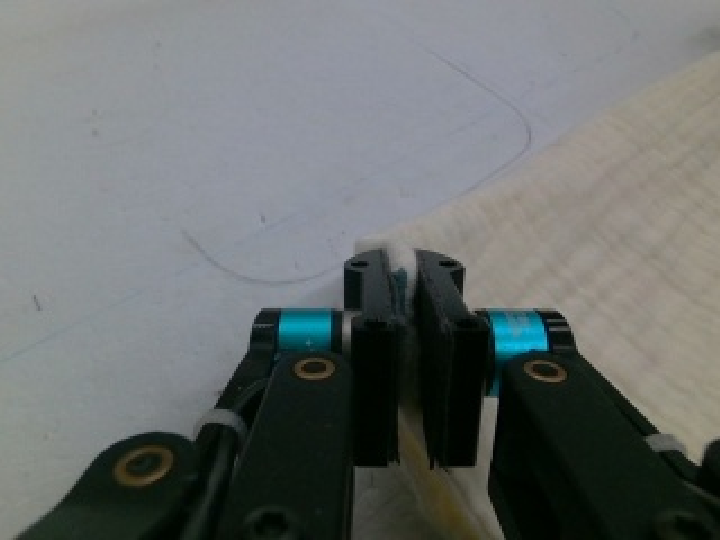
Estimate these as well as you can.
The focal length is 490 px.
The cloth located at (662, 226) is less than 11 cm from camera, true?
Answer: No.
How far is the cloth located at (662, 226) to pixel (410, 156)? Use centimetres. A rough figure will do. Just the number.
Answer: 9
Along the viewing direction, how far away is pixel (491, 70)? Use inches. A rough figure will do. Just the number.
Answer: 9
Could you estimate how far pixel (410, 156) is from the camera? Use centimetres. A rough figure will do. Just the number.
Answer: 18
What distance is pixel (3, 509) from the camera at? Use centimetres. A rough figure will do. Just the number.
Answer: 10
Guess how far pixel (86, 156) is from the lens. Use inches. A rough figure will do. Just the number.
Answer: 6
